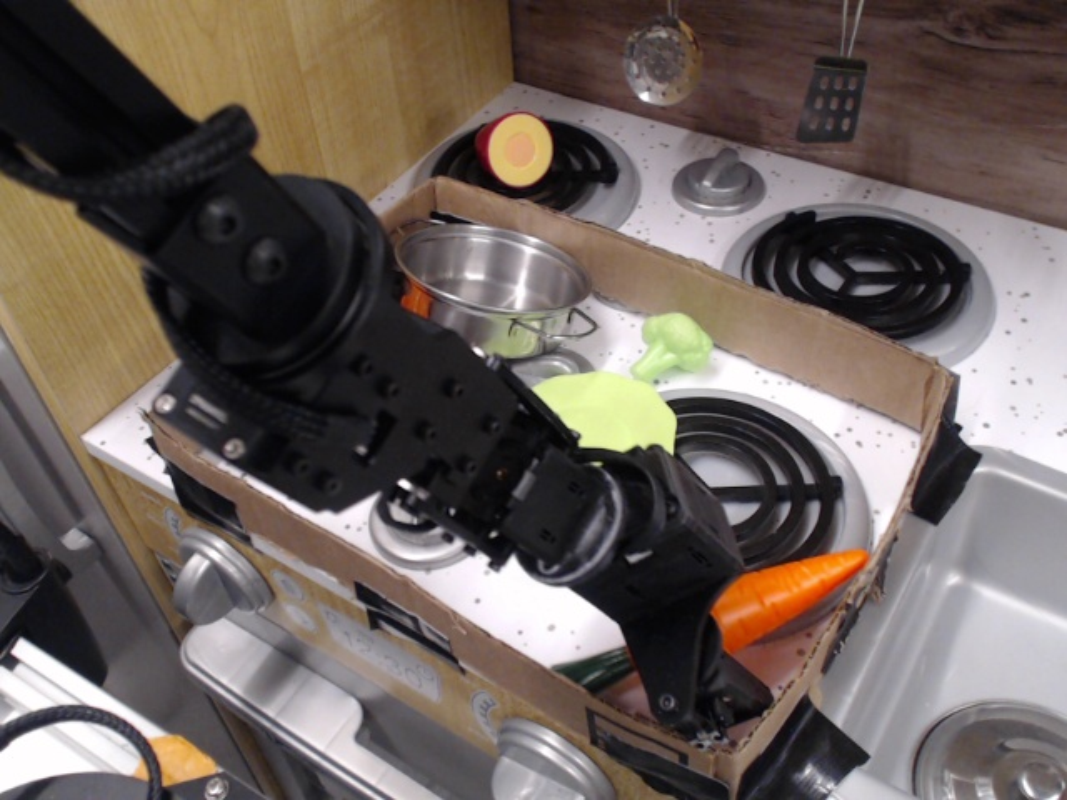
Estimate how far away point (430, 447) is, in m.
0.24
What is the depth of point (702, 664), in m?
0.33
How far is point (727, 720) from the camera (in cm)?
35.5
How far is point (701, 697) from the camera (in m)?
0.32
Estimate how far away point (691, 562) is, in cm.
30.9
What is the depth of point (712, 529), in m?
0.31
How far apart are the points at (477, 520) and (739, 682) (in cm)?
10.5
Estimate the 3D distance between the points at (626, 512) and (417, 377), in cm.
9.6
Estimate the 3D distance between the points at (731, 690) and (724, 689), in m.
0.004
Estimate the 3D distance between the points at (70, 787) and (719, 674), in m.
0.19
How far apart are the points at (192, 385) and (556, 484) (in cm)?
11.3
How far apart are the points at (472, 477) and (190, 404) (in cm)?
10.2
